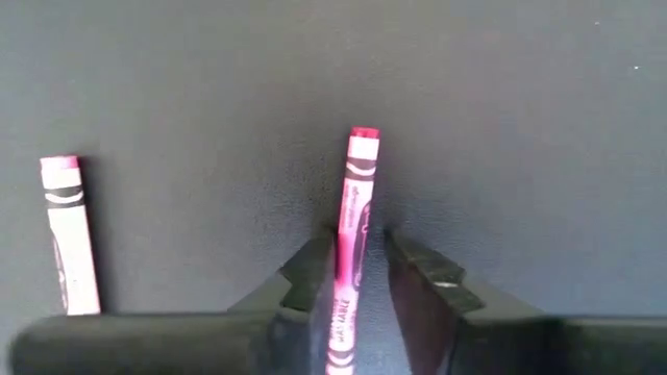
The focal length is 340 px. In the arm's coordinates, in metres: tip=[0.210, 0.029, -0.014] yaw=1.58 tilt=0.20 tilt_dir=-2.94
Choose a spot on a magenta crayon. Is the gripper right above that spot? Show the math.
Magenta crayon: at (354, 234)
Spot straight below the gripper: (365, 245)
Gap right in the image ≈ -0.004 m
Gap up in the image ≈ 0.008 m
Image right, in the arm's axes = (cos(yaw), sin(yaw)) = (cos(1.58), sin(1.58)) = (-0.009, 1.000)
Image up, in the arm's axes = (-sin(yaw), cos(yaw)) = (-1.000, -0.009)
Move = gap right × image right + gap up × image up = -0.004 × (-0.009, 1.000) + 0.008 × (-1.000, -0.009) = (-0.008, -0.004) m
New position = tip + move = (0.210, 0.029) + (-0.008, -0.004) = (0.202, 0.025) m
Length of the move = √((-0.008)² + (-0.004)²) = 0.009 m
Lined up (within 0.02 m)? 0.009 < 0.02, so yes
